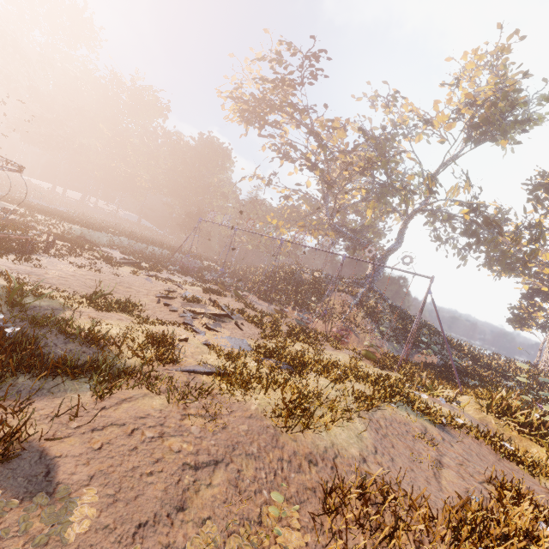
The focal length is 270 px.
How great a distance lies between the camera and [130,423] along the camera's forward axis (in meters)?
4.72

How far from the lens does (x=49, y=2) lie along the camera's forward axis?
5278 cm

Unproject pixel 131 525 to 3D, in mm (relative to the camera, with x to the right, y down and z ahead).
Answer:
(-1653, 2905, 3178)

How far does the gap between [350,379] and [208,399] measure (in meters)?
5.86

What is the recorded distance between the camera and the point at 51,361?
16.6ft

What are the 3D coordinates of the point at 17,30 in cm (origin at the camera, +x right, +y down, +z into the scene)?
(-5224, -4962, 5581)

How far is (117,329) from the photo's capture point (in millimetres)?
8312

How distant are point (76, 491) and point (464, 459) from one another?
8.93m

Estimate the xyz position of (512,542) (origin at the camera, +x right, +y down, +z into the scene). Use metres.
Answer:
(3.89, 4.38, 4.48)

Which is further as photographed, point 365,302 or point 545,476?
point 365,302

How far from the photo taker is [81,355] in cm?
630

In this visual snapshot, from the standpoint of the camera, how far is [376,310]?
28812mm

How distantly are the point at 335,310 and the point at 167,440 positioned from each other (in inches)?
936

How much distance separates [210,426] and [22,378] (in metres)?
3.47

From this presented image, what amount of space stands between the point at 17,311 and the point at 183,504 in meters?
7.04

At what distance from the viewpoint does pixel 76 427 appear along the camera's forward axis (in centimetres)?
421

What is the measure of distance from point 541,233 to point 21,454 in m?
35.9

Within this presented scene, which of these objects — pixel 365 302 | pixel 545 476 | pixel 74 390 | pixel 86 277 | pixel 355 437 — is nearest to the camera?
pixel 74 390

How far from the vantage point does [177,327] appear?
10156 millimetres

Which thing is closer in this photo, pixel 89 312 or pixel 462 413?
pixel 89 312

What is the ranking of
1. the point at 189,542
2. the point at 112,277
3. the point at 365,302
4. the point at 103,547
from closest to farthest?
the point at 103,547 < the point at 189,542 < the point at 112,277 < the point at 365,302

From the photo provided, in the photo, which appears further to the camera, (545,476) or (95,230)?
(95,230)

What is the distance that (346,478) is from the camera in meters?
5.39
